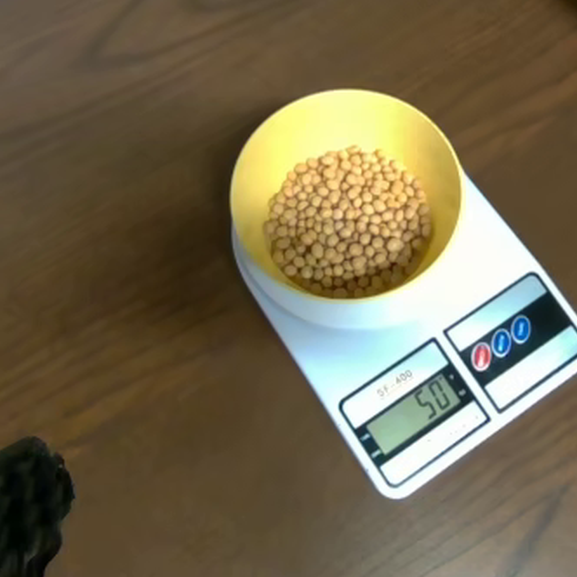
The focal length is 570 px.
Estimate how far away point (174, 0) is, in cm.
44.2
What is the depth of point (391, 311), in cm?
31.2
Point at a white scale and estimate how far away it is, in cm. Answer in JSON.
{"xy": [424, 383], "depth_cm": 32.0}
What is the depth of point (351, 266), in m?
0.31
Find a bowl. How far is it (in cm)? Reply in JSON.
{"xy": [339, 119], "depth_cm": 32.1}
